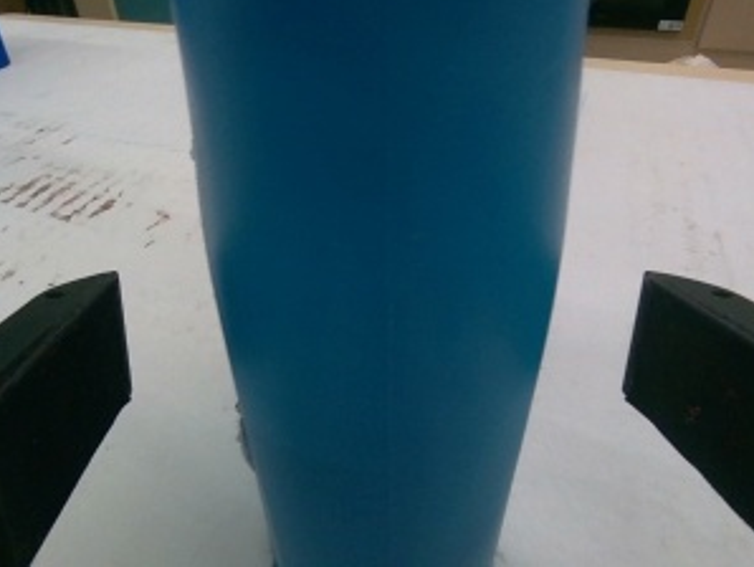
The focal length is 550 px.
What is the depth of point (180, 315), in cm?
19.8
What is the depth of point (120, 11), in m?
2.754
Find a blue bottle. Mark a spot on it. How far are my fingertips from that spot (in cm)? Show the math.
Where the fingertips would meet: pixel (369, 294), depth ≈ 11.2 cm
Blue bottle: pixel (383, 69), depth ≈ 4.4 cm
Forward = object depth - fingertip depth = 4.4 - 11.2 = -6.8 cm
Right of the fingertips ≈ -0.4 cm
Down from the fingertips ≈ -2.2 cm
Distance = sqrt(forward^2 + right^2 + down^2) = sqrt((-6.8)^2 + (-0.4)^2 + (-2.2)^2) = 7.2 cm
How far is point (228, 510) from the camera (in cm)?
13.8
